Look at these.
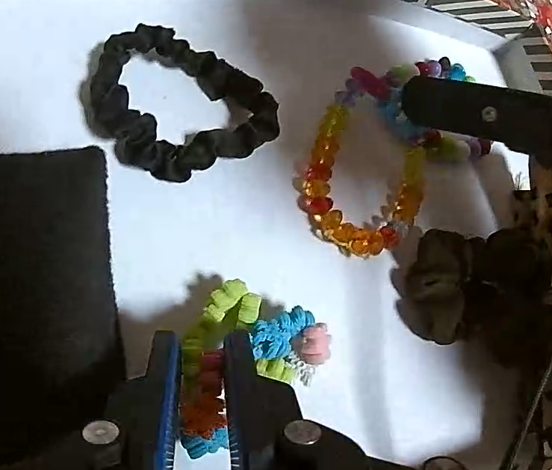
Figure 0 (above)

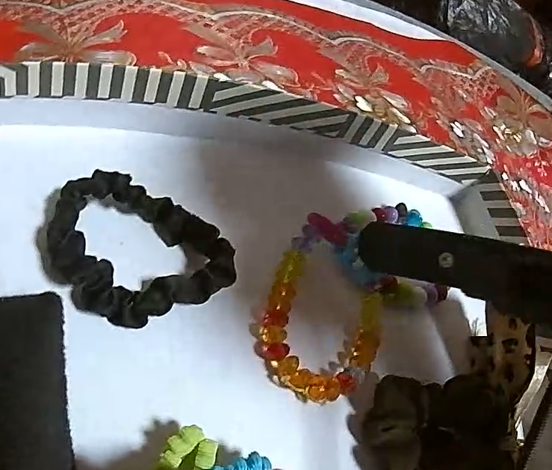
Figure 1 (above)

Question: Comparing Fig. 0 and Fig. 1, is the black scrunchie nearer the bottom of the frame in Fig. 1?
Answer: yes

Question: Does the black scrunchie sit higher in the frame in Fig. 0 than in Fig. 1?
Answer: yes

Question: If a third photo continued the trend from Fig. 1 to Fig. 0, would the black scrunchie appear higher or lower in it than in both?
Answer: higher

